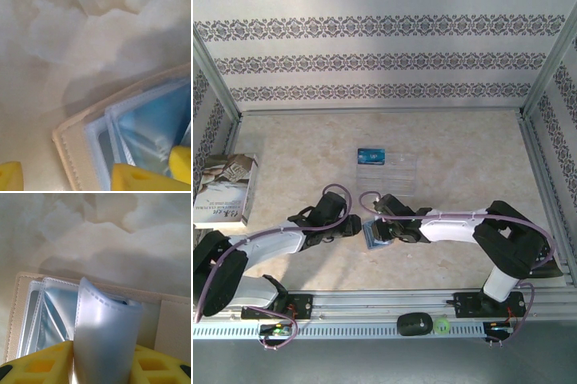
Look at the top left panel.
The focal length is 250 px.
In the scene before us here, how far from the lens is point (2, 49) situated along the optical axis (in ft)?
0.35

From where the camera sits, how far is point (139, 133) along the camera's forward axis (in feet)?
0.44

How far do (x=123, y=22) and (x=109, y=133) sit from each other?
0.06 meters

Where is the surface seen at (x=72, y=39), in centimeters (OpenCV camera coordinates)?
(-1.2, -2.8, 12.7)

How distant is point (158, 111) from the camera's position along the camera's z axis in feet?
0.45

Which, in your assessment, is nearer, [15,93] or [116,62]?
[15,93]

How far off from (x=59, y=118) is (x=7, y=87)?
0.03 metres

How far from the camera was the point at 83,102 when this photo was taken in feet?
0.43

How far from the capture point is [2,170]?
0.08 metres

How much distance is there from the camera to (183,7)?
0.17m

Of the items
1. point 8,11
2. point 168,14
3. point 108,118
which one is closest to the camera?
point 8,11

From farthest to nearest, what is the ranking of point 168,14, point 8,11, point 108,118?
1. point 168,14
2. point 108,118
3. point 8,11

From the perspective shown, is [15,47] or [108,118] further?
[108,118]

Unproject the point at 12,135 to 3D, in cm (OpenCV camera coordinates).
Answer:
(-3.8, 1.8, 11.2)

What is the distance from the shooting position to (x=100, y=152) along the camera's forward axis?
137 mm

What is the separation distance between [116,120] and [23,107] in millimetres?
47

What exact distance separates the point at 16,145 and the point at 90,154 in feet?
0.13

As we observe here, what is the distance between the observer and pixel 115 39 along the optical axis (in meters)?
0.14

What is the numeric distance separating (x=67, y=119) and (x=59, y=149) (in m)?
0.01

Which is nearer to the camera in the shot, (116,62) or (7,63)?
(7,63)

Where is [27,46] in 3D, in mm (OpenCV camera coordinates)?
(-32, -23, 114)

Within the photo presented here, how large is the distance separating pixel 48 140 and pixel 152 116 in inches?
2.18

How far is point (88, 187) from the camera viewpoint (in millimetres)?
134
